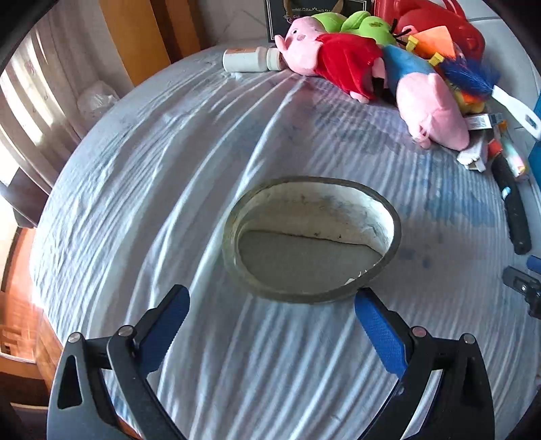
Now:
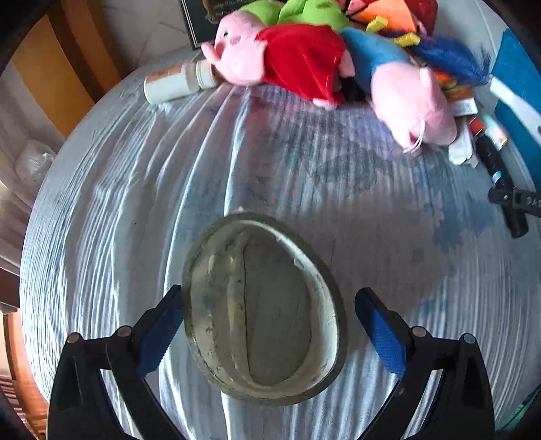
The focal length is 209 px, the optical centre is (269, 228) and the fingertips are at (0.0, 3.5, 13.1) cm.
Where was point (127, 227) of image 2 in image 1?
[183, 137]
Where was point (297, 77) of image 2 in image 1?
[339, 72]
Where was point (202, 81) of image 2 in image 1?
[270, 63]
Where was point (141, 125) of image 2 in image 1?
[214, 83]
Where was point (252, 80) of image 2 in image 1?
[307, 69]
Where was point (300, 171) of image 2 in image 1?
[323, 130]
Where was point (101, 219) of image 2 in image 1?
[162, 133]
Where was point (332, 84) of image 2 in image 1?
[364, 81]
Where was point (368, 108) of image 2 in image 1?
[395, 109]
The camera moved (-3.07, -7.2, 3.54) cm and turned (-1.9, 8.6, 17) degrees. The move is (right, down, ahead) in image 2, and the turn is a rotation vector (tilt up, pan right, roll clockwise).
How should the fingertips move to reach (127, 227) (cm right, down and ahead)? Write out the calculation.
Same point in image 1: (183, 137)
Lens distortion: too large to triangulate
Depth ≈ 14.9 cm
Right of the camera ≈ -12.2 cm
Down from the camera ≈ -0.1 cm
Offset = (right, down, depth) - fingertips = (-12.2, -0.1, 14.9) - (0.0, 3.5, 13.1) = (-12.2, -3.6, 1.8) cm
Between the fingers? no
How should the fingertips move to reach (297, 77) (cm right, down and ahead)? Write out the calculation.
Same point in image 1: (339, 72)
Lens distortion: large, but it mostly cancels out here
Without the rotation = (339, 72) rotated by (1.9, -8.6, -17) degrees = (258, 55)
Shift in x = 258 - 297 = -39 px
Pixels from centre = 258 - 269 = -11 px
Depth = (focal length * move right - pixels from centre * move ahead) / shift = (209 * (-3.07) - (-11) * 3.54) / (-39) = (-641.63 - (-38.94)) / (-39) = -602.69 / (-39) = 15.5 cm
Right of the camera ≈ 2.6 cm
Down from the camera ≈ -14.1 cm
Offset = (right, down, depth) - fingertips = (2.6, -14.1, 15.5) - (0.0, 3.5, 13.1) = (2.6, -17.6, 2.4) cm
Between the fingers? no
